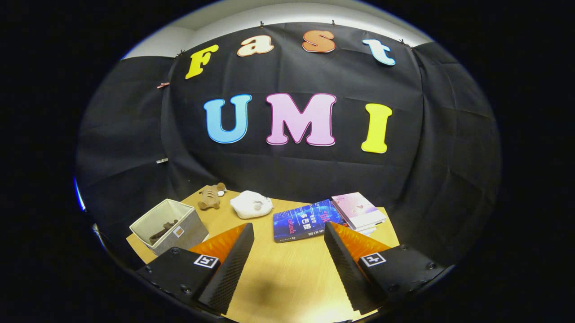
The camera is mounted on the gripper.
The estimated distance from the plush toy at 211,197 to the table at 287,273 is 60 cm.
Of the table at 287,273 and the black cloth wall at 292,166, the more distant from the viewpoint is the black cloth wall.
Looking through the camera, the point at 301,99 is about 69 cm away.
When the plush toy at 211,197 and the point at 283,217 are compared by camera distance, the farther is the plush toy at 211,197.
